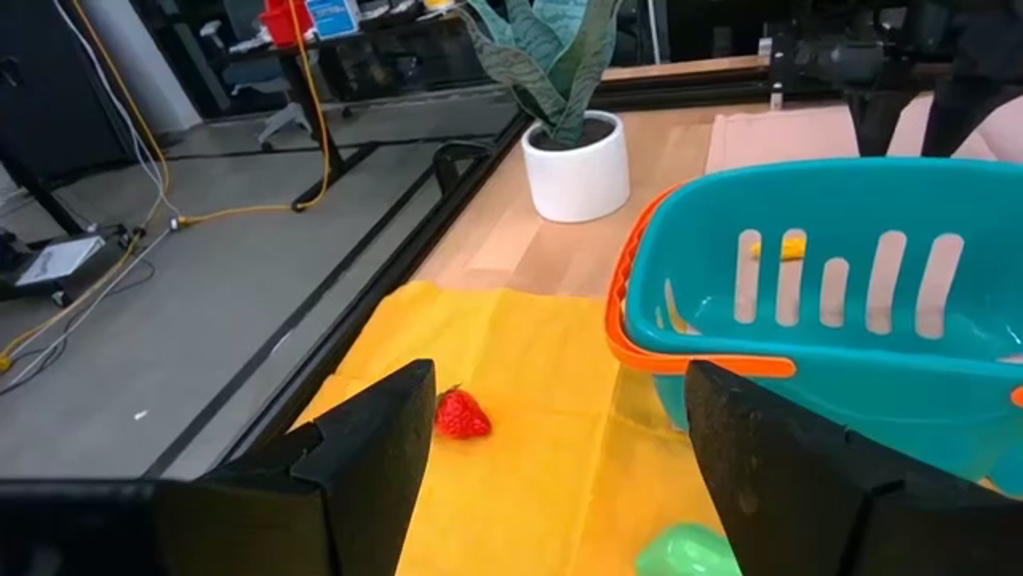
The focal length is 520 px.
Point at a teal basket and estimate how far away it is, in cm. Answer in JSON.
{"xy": [918, 389], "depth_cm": 18.2}
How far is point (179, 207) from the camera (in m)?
3.082
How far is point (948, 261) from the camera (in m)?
0.293
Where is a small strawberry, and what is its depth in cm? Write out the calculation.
Location: (459, 418)
Edge pixels: (446, 391), (468, 437)
Span in pixels = √((468 - 446)² + (437 - 391)²) = 51 px
Physical span ≈ 3.1 cm
Distance from the camera = focal length × physical span / span in pixels = 520 × 3.1 / 51 = 31.6 cm
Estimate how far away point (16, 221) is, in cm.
332.3
